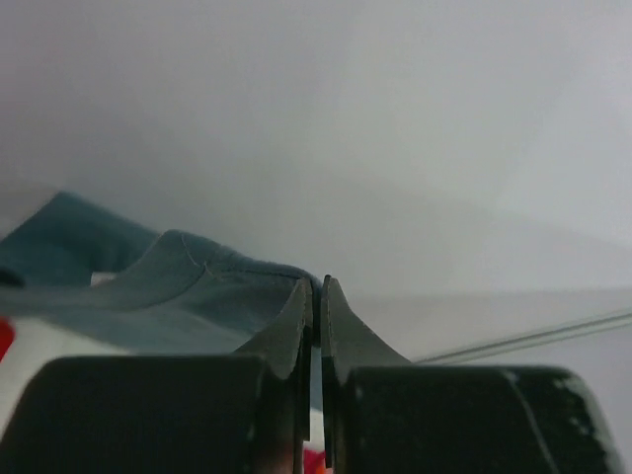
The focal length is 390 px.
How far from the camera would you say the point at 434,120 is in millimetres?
347

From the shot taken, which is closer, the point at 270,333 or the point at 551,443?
the point at 551,443

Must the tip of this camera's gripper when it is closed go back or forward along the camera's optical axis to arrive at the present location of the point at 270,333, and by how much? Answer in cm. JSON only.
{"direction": "back", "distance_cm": 5.8}

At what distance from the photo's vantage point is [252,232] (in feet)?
1.581

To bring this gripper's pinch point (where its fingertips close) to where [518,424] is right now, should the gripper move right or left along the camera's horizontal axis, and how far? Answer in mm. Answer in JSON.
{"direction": "right", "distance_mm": 17}

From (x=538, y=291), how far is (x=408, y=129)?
49.3 cm

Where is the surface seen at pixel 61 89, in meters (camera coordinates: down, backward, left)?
(-0.118, -0.302, 0.205)

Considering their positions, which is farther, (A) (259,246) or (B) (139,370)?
(A) (259,246)

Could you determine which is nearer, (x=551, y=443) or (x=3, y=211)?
(x=551, y=443)

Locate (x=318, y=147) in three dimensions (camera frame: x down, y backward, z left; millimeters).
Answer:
(-87, -369, 3)

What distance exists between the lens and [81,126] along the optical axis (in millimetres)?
333

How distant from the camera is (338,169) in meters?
0.395

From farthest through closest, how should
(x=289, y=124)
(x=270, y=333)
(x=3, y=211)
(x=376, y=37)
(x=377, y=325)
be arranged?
1. (x=377, y=325)
2. (x=3, y=211)
3. (x=289, y=124)
4. (x=376, y=37)
5. (x=270, y=333)

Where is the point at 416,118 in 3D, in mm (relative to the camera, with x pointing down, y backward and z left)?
(-107, -343, -84)

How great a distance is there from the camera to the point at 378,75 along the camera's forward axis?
0.305 meters

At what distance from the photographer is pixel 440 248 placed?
539 millimetres

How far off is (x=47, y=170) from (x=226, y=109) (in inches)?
7.79

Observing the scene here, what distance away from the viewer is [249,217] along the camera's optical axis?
45.7 cm

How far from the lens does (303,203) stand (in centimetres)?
44.1

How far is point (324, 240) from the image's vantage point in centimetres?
50.7

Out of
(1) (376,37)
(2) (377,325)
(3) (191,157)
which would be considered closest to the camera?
(1) (376,37)

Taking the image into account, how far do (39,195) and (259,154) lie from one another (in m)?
0.241

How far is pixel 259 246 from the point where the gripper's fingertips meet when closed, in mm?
369

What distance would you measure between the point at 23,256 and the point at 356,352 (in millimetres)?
522

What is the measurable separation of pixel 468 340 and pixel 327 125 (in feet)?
2.413

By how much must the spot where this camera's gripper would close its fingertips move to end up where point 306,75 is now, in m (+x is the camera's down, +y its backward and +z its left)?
(-0.147, -0.153, 0.010)

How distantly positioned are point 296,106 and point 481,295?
51.8cm
